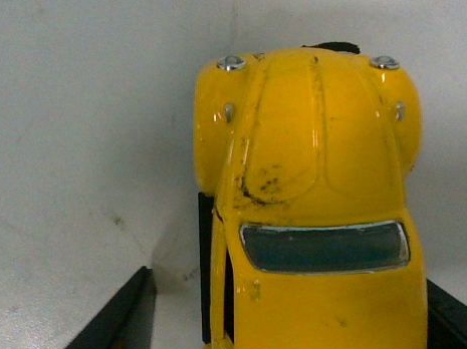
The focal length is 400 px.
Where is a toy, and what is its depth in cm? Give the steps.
Position in the image: (308, 134)
Edges: (211, 235), (415, 229)
Size in pixels = √((415 − 211)² + (235 − 229)²) = 204 px
Real size ≈ 4.0 cm
Distance = focal length × real size ÷ size in pixels = 400 × 4.0 ÷ 204 = 7.8 cm
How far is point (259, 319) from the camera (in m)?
0.070
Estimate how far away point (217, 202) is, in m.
0.082
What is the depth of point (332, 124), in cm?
7.4
